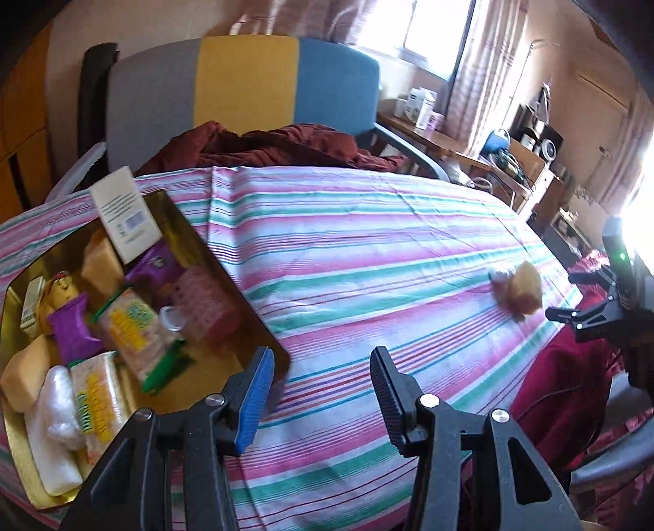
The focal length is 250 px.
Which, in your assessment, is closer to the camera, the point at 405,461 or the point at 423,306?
the point at 405,461

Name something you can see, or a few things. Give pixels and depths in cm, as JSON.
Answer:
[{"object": "dark red cloth", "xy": [262, 149], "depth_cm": 50.0}, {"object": "sponge", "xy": [525, 292], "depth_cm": 29.0}, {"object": "bag", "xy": [499, 276], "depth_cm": 32.1}, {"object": "white box", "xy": [124, 215], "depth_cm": 19.1}, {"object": "gold tin", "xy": [204, 249], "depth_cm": 20.4}]

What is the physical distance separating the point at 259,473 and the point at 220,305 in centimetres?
13.3

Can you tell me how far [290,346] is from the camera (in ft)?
0.706

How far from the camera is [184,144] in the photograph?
1.472ft

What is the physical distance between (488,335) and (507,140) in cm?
208.5

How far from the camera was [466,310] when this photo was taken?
289 mm

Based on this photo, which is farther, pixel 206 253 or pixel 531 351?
pixel 531 351

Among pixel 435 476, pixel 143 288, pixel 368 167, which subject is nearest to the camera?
pixel 435 476

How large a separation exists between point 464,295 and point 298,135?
51.1 centimetres

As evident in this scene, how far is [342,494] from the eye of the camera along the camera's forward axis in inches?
5.48

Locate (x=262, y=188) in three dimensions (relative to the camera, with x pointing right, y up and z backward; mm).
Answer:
(-96, 157, -379)

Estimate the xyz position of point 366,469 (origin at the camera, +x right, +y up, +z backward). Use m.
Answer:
(0.035, -0.143, -0.155)

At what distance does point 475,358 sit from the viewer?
240 millimetres

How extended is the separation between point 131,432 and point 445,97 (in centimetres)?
179.6

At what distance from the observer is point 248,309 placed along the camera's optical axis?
17.5cm

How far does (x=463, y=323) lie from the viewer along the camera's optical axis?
0.273m

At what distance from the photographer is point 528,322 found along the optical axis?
29.7 centimetres
